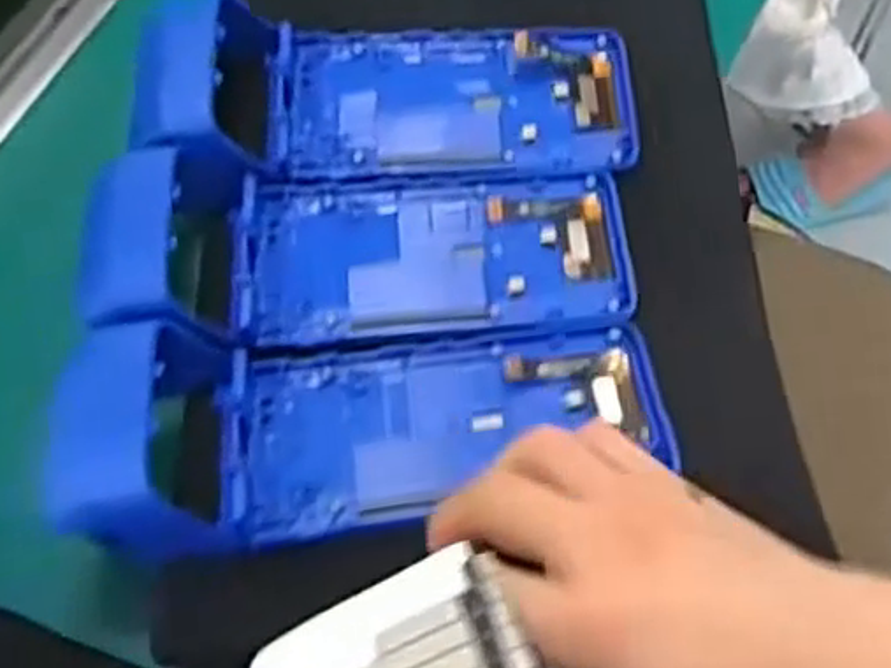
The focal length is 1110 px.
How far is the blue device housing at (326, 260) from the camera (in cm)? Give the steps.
Endpoints: (84, 240), (634, 277)
True size ≈ 23.3 cm
Size in the image = √((634 - 84)² + (277 - 240)²) = 551 px
Distance from the camera = focal length · true size / size in the image = 1110 · 23.3 / 551 = 46.9 cm
